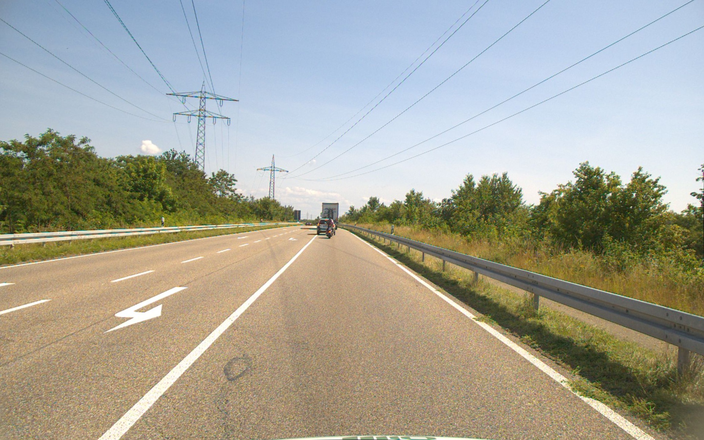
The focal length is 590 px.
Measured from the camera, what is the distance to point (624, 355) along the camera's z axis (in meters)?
6.35

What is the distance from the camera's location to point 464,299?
11598mm

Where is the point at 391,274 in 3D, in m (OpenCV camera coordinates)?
(0.94, 1.56, 16.85)

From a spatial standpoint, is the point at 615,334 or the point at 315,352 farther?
the point at 615,334

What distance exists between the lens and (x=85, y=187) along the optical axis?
4279 centimetres

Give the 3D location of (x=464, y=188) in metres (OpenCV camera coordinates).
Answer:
(12.88, -3.19, 71.28)

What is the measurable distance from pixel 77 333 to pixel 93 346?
0.80 meters

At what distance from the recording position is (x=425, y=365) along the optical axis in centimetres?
626

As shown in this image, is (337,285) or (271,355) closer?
(271,355)

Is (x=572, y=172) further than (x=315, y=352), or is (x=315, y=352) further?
(x=572, y=172)

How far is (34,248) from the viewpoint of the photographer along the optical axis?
19.5 meters

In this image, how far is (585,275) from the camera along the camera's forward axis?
656 inches

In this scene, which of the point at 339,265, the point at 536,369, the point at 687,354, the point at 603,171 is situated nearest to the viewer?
the point at 687,354

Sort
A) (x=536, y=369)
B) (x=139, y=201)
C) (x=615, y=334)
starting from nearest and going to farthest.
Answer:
(x=536, y=369) → (x=615, y=334) → (x=139, y=201)

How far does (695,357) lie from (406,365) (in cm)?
268

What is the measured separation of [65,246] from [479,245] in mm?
17264

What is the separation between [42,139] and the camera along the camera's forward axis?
3268cm

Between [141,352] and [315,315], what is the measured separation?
312 cm

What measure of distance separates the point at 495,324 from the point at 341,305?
280 centimetres

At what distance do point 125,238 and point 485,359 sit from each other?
24.8m

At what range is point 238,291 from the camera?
1218 centimetres

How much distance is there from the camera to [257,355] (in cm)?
663

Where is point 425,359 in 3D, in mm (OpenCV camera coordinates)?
(741, 1502, 6513)
